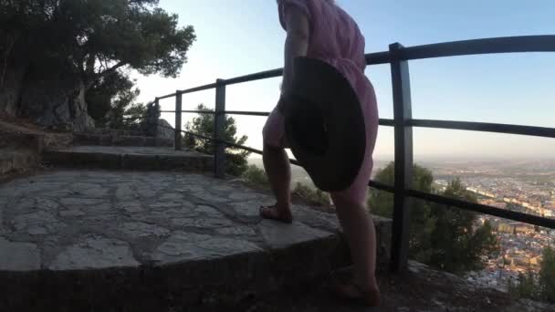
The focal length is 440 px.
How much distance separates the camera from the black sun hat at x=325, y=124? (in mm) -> 1332 mm
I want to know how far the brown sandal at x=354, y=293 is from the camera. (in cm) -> 151.4 cm
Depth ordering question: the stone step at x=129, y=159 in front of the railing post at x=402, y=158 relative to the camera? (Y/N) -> N
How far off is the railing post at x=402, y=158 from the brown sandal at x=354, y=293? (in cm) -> 56.7 cm
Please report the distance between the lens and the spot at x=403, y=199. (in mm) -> 1761 mm
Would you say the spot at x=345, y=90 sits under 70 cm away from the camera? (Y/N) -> N
